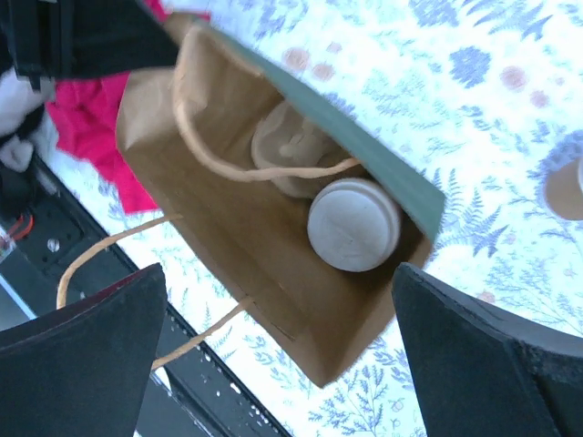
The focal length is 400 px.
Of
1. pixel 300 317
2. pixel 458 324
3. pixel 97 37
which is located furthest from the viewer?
pixel 300 317

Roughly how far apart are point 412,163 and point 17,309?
52.7 centimetres

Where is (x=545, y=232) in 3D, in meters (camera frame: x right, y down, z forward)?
(0.315, 0.018, 0.494)

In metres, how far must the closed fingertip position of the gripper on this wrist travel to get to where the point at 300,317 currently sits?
0.150

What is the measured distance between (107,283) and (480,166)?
492mm

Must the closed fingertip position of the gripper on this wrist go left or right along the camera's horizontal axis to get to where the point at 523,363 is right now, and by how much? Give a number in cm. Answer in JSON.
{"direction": "right", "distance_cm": 4.6}

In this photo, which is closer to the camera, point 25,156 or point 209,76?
point 209,76

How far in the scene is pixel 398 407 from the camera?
461 mm

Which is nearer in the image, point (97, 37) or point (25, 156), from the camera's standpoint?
point (97, 37)

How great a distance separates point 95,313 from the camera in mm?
94

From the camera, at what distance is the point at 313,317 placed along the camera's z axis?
0.299m

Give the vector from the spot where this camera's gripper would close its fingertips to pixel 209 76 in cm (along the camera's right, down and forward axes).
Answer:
(-5.7, -12.7, 14.6)

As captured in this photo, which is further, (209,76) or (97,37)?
(209,76)

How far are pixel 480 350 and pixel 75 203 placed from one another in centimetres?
52.3

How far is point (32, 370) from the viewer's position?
0.068m

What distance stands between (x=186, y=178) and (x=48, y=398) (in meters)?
0.256

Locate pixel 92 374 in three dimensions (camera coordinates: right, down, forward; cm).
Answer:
(-4.7, 3.7, 9.0)

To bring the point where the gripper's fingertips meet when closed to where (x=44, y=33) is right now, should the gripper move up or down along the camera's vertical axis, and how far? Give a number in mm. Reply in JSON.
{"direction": "up", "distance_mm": 114}

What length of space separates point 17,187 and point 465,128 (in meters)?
0.559

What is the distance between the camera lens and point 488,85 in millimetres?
523

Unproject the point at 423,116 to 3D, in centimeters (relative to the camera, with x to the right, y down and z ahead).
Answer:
(17.0, -13.3, 51.6)

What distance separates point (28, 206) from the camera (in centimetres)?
48.3

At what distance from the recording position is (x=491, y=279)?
1.590 ft

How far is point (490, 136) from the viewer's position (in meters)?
0.513

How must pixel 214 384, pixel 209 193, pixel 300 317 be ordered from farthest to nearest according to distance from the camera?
pixel 214 384, pixel 209 193, pixel 300 317

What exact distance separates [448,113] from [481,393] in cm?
49.5

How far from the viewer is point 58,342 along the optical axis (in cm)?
7.7
